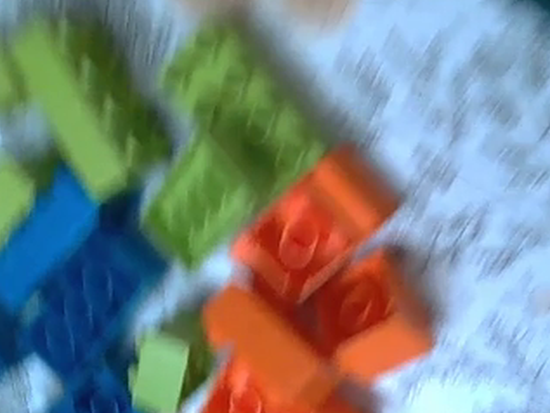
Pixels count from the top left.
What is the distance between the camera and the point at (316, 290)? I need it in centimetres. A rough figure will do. About 25 cm.
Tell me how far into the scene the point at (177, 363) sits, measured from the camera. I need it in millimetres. About 259 mm.
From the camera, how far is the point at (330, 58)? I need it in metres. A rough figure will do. About 0.25 m.
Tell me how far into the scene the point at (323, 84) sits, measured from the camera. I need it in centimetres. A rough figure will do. About 25 cm.
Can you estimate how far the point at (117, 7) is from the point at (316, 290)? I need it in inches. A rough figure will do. About 5 in.
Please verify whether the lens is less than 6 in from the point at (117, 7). No.
